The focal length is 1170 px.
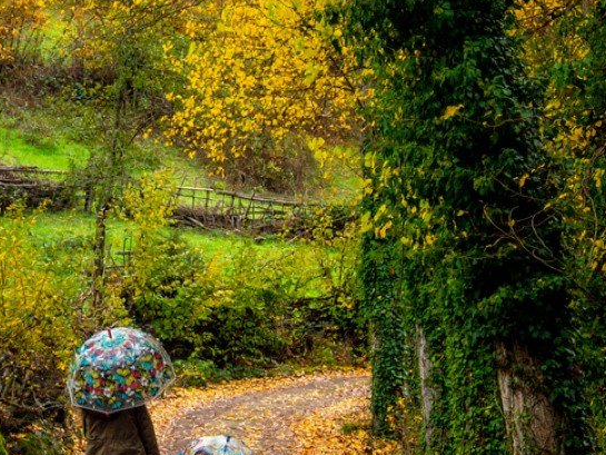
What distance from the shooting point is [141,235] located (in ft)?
99.9

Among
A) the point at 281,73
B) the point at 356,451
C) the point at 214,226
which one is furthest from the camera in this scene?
the point at 214,226

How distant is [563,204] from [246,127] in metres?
10.1

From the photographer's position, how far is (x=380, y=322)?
22590 millimetres

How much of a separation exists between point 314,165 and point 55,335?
35979 mm

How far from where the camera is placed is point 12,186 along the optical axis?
41.1 metres

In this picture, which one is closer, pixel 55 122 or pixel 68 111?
pixel 68 111

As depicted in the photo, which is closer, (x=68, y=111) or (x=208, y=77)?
(x=208, y=77)

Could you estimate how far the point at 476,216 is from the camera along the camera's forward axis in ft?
36.6

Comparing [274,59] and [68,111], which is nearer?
[274,59]

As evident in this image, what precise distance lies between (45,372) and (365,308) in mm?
8030

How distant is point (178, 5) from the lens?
16.6 m

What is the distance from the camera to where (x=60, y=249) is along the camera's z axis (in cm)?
2479

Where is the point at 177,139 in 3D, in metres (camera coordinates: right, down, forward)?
(-2.72, -1.89, 25.44)

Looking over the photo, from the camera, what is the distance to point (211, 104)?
20.2m

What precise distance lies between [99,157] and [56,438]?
15735mm

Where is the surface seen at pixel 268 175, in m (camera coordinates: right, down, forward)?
(-1.65, -2.32, 53.66)

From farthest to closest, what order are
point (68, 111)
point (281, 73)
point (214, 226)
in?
point (214, 226) > point (68, 111) > point (281, 73)

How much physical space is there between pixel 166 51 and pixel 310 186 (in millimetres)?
21916

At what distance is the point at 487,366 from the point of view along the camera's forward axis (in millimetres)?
13221

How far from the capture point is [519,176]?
10955 millimetres

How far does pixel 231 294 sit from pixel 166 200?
558 centimetres

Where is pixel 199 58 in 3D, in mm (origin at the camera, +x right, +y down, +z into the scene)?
(-1799, -2885, 20414)
